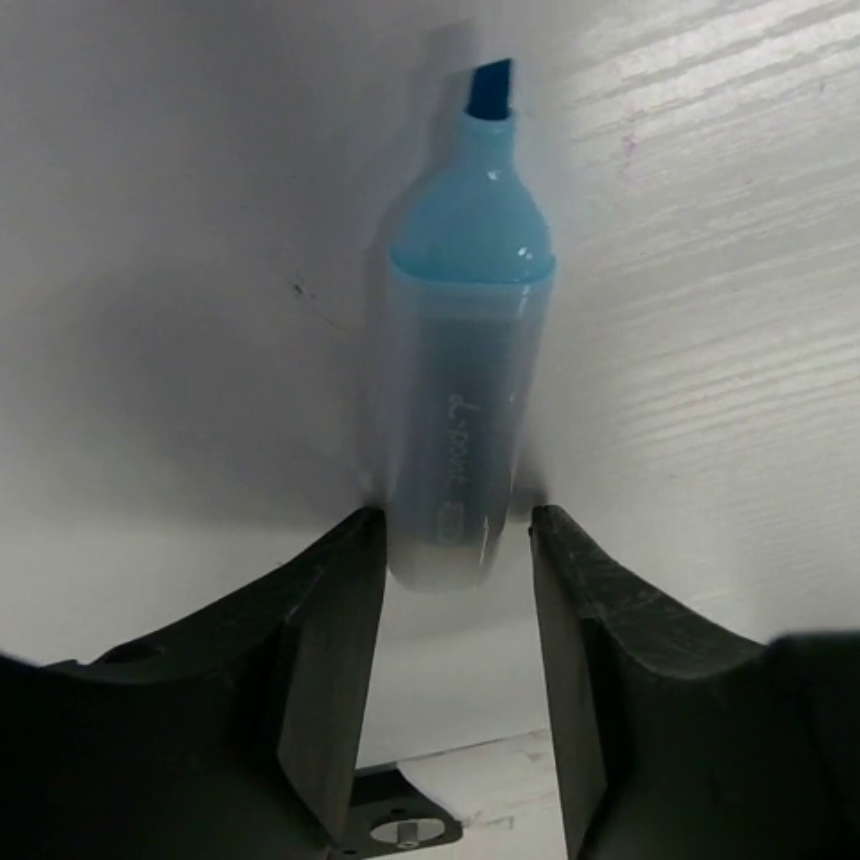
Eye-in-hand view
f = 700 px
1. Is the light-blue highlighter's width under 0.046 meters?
yes
